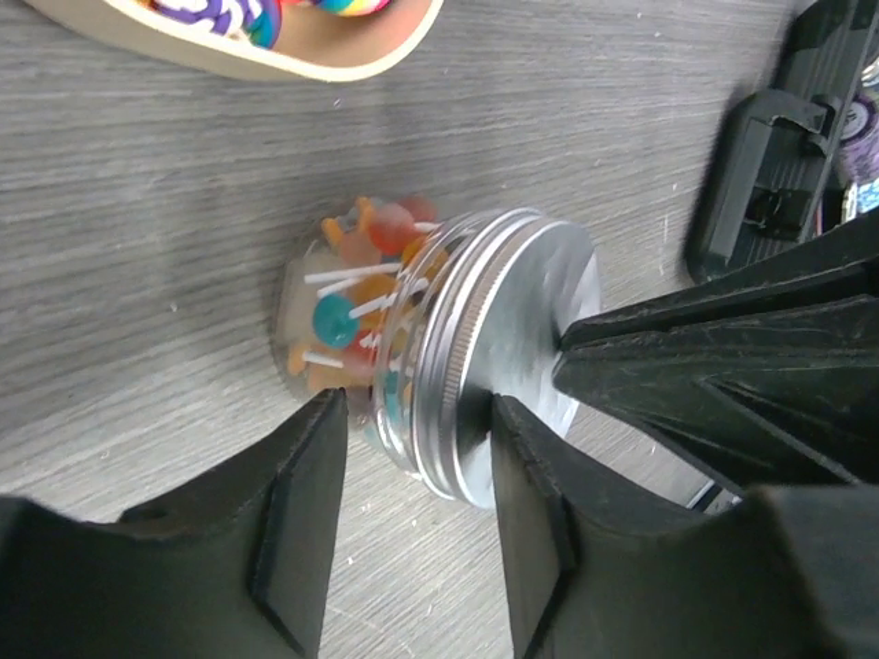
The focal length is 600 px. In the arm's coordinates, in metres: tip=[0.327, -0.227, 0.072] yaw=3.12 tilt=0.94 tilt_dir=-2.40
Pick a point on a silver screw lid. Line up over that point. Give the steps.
Silver screw lid: at (510, 343)
Where the gripper would land: (415, 404)
Error right in the picture: about 0.018 m
Error up in the picture: about 0.015 m
Picture right, in the arm's axes = (cos(yaw), sin(yaw)) = (cos(3.12), sin(3.12)) = (-1.000, 0.022)
Picture up, in the arm's axes = (-sin(yaw), cos(yaw)) = (-0.022, -1.000)
Move = error right * picture right + error up * picture up = 0.018 * (-1.000, 0.022) + 0.015 * (-0.022, -1.000) = (-0.018, -0.015) m
New position = tip + move = (0.327, -0.227) + (-0.018, -0.015) = (0.309, -0.242) m
Length of the move = sqrt((-0.018)^2 + (-0.015)^2) = 0.023 m
Lined up before moving (within 0.02 m)? 0.023 >= 0.02, so no
